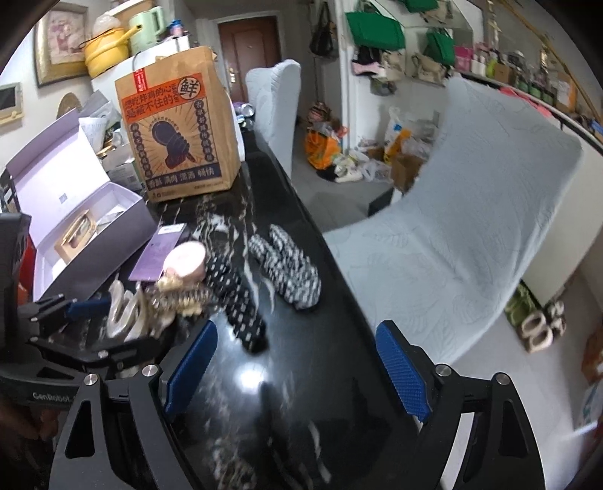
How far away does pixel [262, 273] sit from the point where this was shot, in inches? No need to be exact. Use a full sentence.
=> Pixel [262, 273] lies at roughly 9 in from the camera.
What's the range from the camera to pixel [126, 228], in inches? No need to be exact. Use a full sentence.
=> Pixel [126, 228] lies at roughly 10 in from the camera.
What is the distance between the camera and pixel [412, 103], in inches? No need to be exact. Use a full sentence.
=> Relative to the camera, pixel [412, 103] sits at a depth of 62 in.
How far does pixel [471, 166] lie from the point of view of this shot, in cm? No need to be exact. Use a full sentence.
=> Looking through the camera, pixel [471, 166] is about 44 cm away.
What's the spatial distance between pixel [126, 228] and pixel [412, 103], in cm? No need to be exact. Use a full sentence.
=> The distance separating pixel [126, 228] and pixel [412, 103] is roughly 230 cm.
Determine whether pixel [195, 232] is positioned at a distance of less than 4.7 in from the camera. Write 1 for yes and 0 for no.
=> 0
